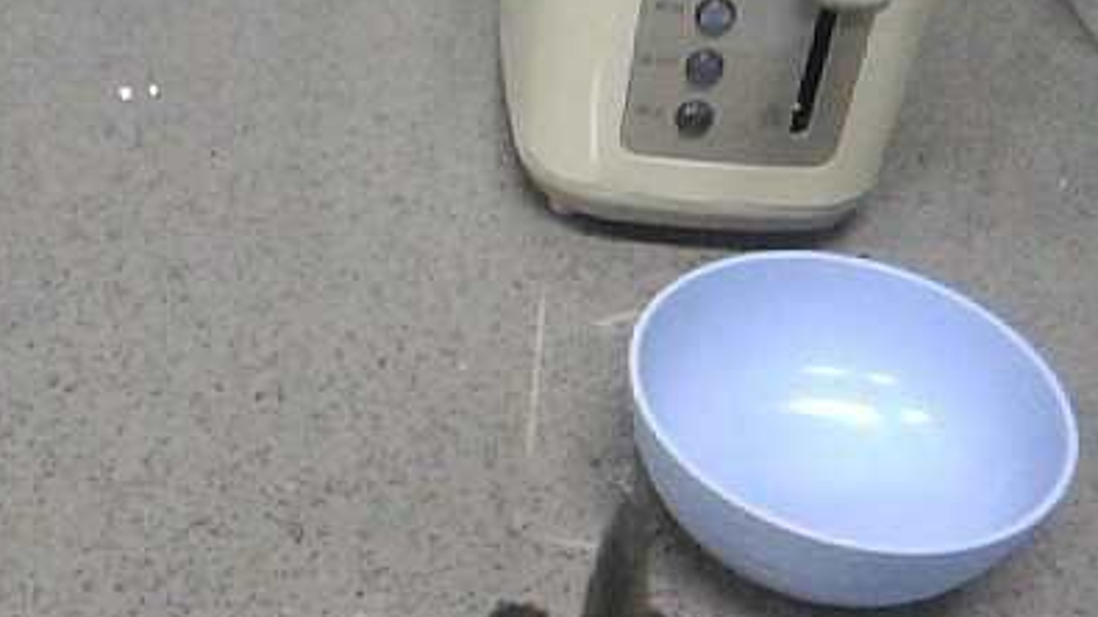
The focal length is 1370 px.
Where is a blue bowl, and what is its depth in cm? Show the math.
Pixel: (857, 437)
Edges: (637, 429), (1074, 429)
Size in pixels = 1074 - 637 = 437 px
True size ≈ 13.1 cm
Distance from the camera = focal length * true size / size in pixels = 1370 * 13.1 / 437 = 41.1 cm
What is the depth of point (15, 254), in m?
0.490
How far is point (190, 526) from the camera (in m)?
0.406
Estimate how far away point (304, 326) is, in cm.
48.1
